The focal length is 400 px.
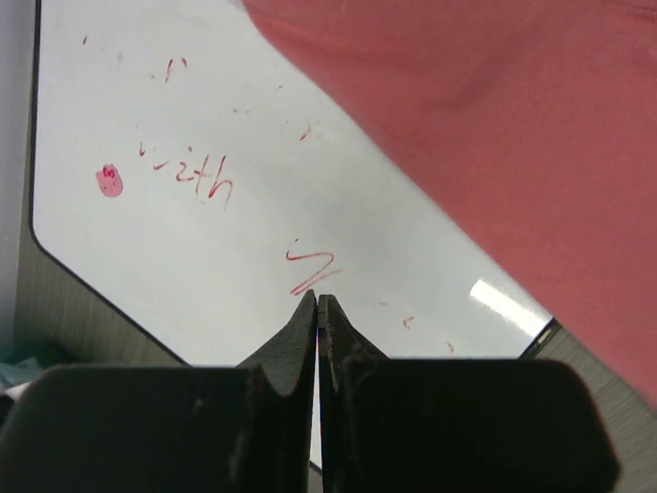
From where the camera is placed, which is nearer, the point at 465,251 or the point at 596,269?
the point at 596,269

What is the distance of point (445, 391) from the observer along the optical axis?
0.033 metres

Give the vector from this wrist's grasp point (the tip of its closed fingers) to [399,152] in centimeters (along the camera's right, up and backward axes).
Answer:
(4.1, 6.9, -6.4)

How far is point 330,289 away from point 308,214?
0.167 feet

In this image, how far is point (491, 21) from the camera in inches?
6.90

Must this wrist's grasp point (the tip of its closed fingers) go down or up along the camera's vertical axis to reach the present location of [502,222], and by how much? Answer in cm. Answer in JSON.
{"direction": "up", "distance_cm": 3.1}

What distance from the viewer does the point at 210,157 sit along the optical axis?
0.275 m

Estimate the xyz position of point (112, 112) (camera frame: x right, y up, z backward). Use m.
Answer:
(-0.165, 0.103, -0.303)

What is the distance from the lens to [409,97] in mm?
202

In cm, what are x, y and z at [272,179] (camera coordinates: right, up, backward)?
(-3.6, 4.5, -25.9)

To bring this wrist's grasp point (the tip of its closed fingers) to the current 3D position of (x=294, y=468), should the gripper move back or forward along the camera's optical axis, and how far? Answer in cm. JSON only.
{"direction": "back", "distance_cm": 8.8}

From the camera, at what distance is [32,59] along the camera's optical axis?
0.324m

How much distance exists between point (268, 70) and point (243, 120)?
0.035 meters

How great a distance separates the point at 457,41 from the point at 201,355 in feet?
0.972

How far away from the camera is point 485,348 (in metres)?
0.231

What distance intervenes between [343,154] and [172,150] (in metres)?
0.133

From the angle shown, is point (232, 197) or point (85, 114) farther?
point (85, 114)

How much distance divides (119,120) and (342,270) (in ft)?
0.675

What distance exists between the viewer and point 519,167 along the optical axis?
0.190 meters

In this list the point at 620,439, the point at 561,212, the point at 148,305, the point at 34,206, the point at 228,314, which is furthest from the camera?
the point at 34,206

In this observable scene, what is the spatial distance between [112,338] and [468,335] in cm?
34.2

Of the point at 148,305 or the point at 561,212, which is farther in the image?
the point at 148,305

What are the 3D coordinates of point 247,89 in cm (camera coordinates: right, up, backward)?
(-5.0, 9.8, -24.8)

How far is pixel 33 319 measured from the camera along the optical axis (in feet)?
1.498

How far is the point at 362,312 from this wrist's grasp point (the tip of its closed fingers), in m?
0.114

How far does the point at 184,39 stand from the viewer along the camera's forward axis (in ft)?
0.844

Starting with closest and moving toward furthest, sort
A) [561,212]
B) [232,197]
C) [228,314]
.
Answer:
[561,212] → [232,197] → [228,314]
